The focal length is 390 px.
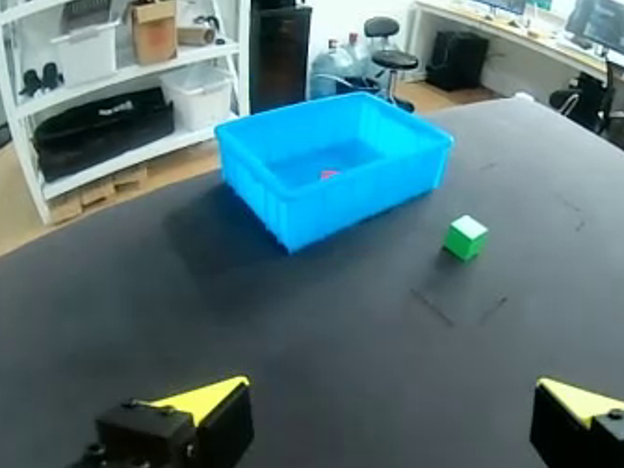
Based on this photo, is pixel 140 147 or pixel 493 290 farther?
pixel 140 147

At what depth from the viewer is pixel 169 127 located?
1.79 m

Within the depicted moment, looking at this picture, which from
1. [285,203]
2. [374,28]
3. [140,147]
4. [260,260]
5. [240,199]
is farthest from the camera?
[374,28]

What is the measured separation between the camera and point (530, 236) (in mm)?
400

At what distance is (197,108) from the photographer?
1775 millimetres

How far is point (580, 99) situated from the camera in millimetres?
1760

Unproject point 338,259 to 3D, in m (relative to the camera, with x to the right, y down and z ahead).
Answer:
(0.025, 0.024, 0.370)

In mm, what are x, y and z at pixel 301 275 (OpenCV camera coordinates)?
(-10, 37, 353)

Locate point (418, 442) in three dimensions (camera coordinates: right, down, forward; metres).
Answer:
(0.066, 0.141, 0.229)

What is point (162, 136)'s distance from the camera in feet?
5.85

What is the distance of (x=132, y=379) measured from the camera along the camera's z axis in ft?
0.87

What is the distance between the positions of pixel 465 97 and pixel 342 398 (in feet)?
9.74

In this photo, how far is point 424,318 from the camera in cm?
31.4

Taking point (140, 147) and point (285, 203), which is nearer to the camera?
point (285, 203)

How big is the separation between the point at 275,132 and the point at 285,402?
0.33m

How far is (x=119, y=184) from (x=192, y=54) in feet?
2.25

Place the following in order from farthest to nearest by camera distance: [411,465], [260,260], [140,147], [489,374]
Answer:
1. [140,147]
2. [260,260]
3. [489,374]
4. [411,465]

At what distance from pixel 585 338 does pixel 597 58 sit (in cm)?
254.6

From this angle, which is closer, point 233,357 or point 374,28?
point 233,357

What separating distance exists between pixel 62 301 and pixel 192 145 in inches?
72.27

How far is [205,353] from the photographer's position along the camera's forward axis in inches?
11.28

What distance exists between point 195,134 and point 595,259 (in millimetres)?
1794

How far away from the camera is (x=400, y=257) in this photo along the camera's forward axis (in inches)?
14.68
